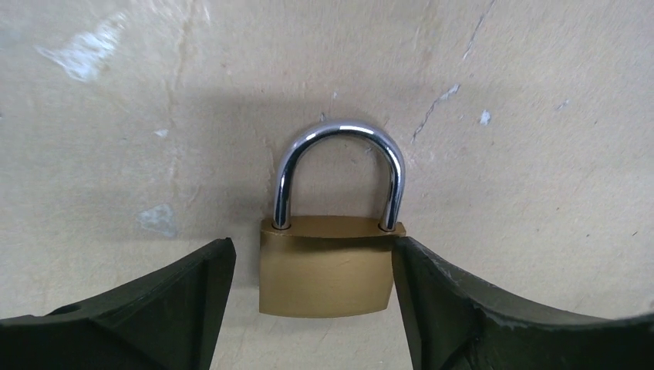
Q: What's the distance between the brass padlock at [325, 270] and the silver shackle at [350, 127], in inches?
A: 2.7 in.
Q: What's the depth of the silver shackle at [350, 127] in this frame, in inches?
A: 5.4 in.
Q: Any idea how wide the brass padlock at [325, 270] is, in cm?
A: 5.8 cm.
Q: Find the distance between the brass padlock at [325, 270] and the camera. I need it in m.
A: 0.157 m.
